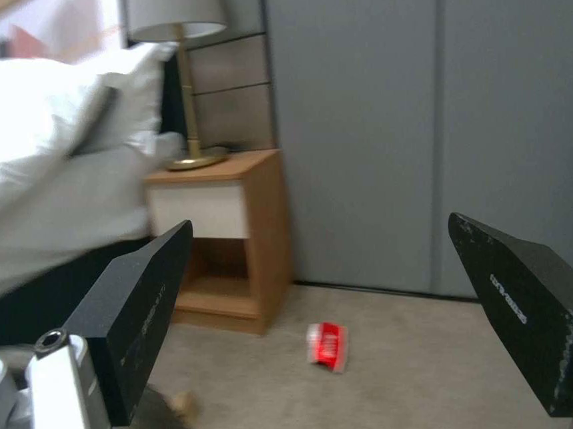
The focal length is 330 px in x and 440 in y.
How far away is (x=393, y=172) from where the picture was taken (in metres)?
1.063

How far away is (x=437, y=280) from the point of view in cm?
109.9

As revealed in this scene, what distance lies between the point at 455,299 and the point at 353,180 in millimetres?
470

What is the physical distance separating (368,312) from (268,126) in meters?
0.617

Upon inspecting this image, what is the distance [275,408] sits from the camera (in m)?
0.839

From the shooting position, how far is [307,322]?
112.0cm

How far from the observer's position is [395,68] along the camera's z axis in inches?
38.60

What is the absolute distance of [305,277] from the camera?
1313mm

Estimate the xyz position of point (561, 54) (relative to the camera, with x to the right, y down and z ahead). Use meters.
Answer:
(0.709, -0.308, 0.813)

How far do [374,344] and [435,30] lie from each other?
0.715 metres

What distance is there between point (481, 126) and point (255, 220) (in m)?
0.706

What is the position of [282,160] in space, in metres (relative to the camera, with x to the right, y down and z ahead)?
(-0.014, -0.150, 1.219)

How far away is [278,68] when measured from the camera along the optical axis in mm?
1131

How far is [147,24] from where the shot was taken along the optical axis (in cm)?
96.4

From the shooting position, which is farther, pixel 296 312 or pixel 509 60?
pixel 296 312

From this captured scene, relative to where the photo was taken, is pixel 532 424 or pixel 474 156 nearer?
pixel 532 424

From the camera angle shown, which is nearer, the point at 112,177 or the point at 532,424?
the point at 532,424

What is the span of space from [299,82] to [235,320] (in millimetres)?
649

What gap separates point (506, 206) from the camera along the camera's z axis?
3.116 feet

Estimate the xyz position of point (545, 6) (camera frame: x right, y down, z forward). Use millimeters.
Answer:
(656, -395, 802)

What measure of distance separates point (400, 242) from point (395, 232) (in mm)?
33
